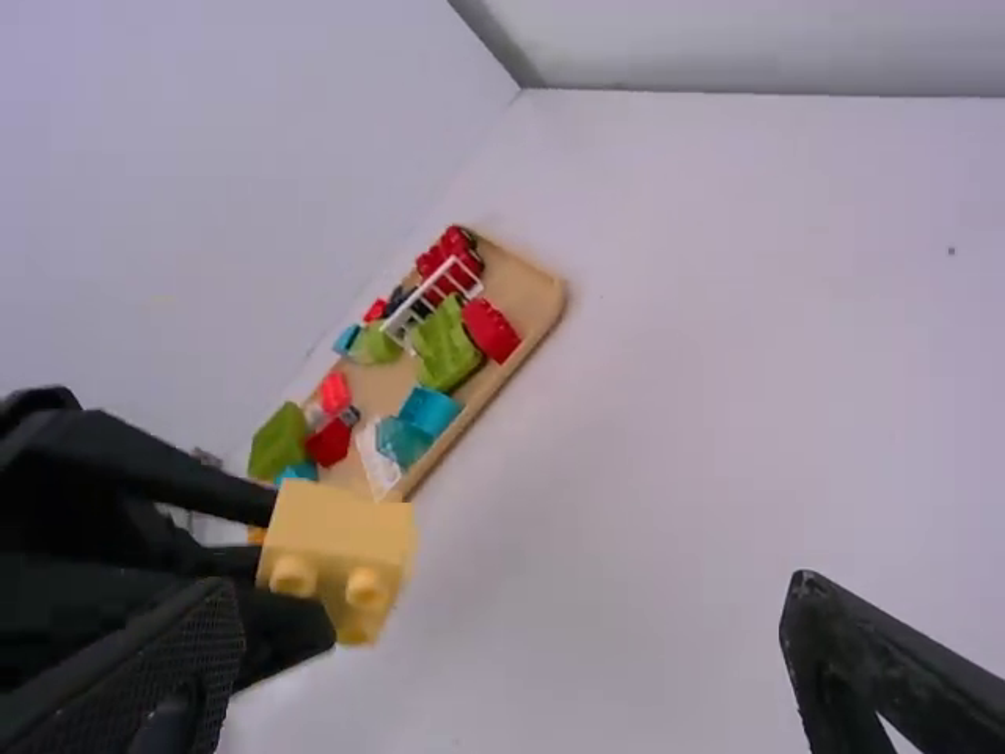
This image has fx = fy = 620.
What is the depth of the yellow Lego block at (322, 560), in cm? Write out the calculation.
Real size: about 3.1 cm
Edge pixels: (262, 546), (406, 580)
Size in pixels = sqrt((406 - 262)^2 + (580 - 546)^2) = 148 px
Depth = focal length * real size / size in pixels = 620 * 3.1 / 148 = 13.0 cm
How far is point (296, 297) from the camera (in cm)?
75.7
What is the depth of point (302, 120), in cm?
68.3
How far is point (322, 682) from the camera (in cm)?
42.7
